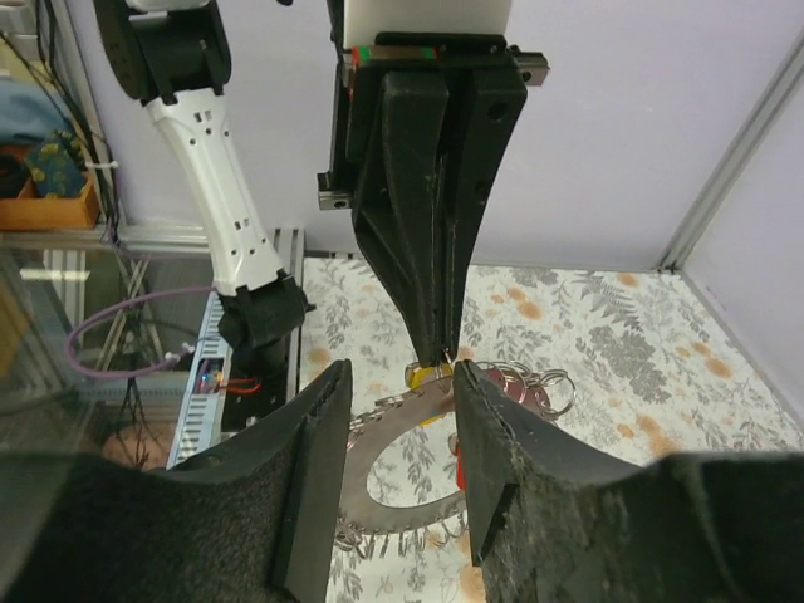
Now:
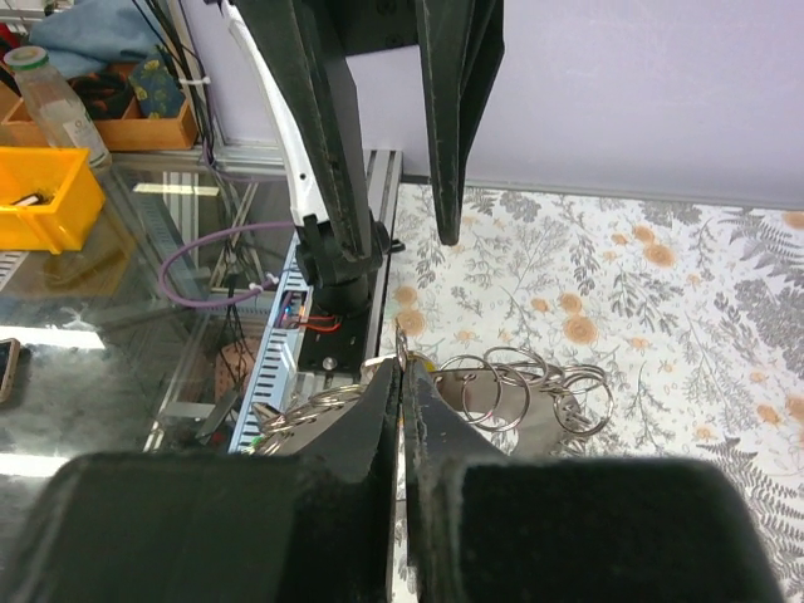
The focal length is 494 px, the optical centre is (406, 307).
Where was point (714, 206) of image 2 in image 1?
[566, 270]
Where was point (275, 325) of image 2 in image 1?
[194, 392]
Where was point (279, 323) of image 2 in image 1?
[198, 389]
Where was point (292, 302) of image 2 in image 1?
[208, 369]
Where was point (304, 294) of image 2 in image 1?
[221, 361]
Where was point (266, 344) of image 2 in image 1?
[187, 410]
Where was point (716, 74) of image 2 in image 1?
[555, 169]
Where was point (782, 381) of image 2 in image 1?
[631, 403]
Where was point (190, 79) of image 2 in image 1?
[97, 163]
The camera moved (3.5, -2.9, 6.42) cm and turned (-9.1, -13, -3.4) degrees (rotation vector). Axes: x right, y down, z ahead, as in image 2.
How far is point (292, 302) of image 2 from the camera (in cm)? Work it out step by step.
In image 1: (208, 369)
Lens distortion: small
Corrected for the turn = (208, 369) rotated by (9.1, 13, 3.4) degrees = (329, 281)
Shift in x = 329 − 292 = 37 px
Pixels from centre = 329 − 406 = -77 px
Depth = (focal length × move right − pixels from centre × move ahead) / shift = (494 × 3.5 − (-77) × 6.42) / 37 = (1729 − (-494.34)) / 37 = 2223.34 / 37 = 60.1 cm
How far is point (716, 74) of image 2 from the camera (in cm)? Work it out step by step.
In image 1: (555, 169)
Lens distortion: small
Corrected for the turn = (555, 169) rotated by (9.1, 13, 3.4) degrees = (716, 73)
Shift in y = 73 − 74 = -1 px, too small to triangulate
Depth by eye ≈ 63.8 cm
